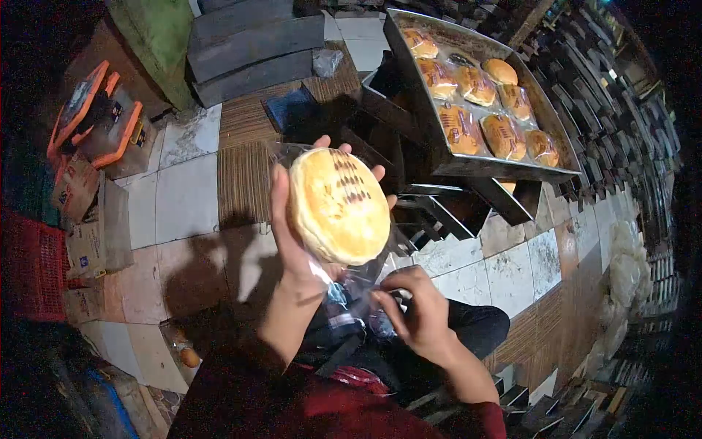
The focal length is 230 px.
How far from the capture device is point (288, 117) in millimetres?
1015

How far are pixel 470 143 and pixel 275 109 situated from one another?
3.333 ft

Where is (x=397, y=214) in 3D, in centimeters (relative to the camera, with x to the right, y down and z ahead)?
(17.7, -1.8, 76.2)

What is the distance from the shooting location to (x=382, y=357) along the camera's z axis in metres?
0.38

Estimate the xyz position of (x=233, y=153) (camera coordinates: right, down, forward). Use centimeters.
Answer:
(-53.5, -31.2, 93.0)

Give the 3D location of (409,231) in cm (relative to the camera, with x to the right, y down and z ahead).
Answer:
(22.1, 3.9, 76.2)

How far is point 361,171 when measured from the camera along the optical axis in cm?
21.7

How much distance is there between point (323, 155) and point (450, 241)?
0.94 metres

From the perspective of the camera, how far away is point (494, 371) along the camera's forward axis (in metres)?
0.84

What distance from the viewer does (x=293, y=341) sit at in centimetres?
24.7

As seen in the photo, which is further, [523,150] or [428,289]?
[523,150]

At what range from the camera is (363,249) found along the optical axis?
0.19m

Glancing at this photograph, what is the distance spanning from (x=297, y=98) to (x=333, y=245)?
1.12 m

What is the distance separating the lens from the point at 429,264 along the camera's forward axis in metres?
0.93

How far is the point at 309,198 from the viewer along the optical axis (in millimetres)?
169

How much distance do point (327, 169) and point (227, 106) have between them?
3.849ft

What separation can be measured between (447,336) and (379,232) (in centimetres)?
16.1

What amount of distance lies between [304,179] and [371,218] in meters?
0.07

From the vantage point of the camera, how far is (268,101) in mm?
1022
